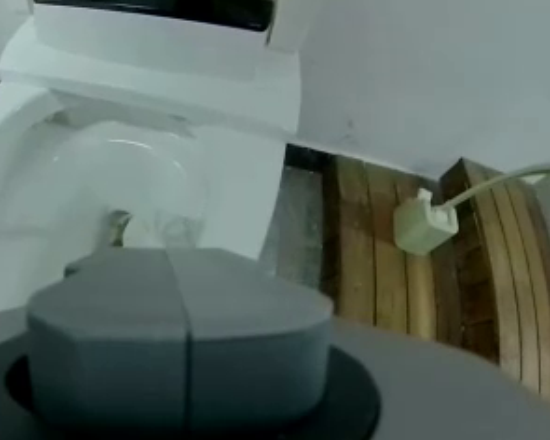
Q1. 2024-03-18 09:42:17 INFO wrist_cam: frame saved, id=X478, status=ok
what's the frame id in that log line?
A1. X478

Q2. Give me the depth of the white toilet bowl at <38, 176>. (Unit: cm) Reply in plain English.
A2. Looking through the camera, the white toilet bowl at <38, 176> is about 30.8 cm away.

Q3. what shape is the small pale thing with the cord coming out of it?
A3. boxy, like a small block

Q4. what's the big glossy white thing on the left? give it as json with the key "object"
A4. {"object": "toilet"}

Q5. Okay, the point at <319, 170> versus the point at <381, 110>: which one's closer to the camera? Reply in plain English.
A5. Of the two, the point at <319, 170> and the point at <381, 110>, the one nearest the camera is the point at <381, 110>.

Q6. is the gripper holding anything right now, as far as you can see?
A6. no, it doesn't look like it's holding anything.

